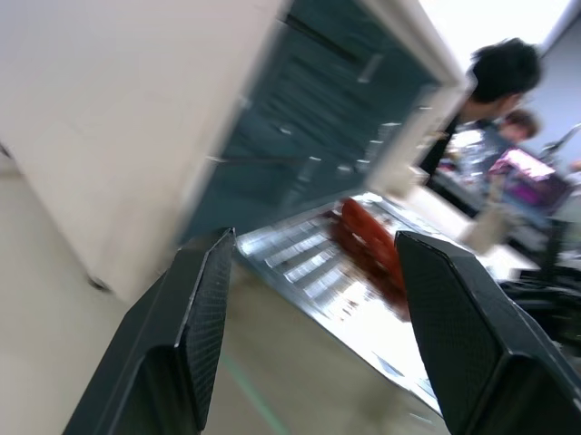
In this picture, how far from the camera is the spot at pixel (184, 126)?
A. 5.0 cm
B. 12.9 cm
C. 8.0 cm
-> B
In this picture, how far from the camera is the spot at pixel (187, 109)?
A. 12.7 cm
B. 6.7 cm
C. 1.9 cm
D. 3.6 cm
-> A
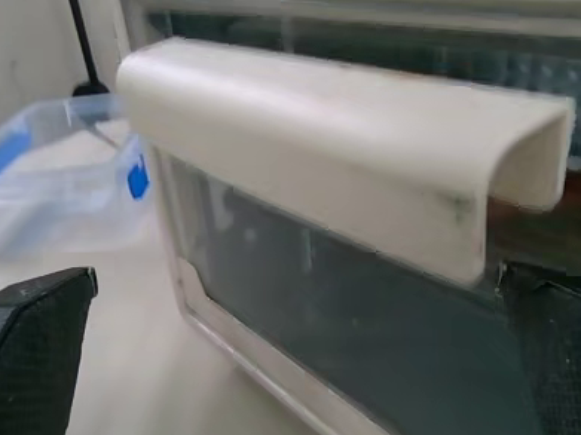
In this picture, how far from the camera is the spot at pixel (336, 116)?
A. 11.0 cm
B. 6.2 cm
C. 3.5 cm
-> A
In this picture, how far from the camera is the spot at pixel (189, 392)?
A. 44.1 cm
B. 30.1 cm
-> B
